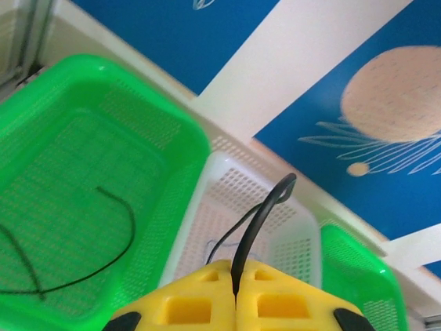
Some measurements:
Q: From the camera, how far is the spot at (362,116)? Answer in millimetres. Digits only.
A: 488
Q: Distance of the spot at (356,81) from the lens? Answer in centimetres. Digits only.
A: 45.0
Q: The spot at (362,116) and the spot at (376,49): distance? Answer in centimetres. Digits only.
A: 11.1
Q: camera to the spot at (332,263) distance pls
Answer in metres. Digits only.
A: 0.698
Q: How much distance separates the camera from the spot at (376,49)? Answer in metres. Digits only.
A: 0.413
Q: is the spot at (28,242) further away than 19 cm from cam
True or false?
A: True
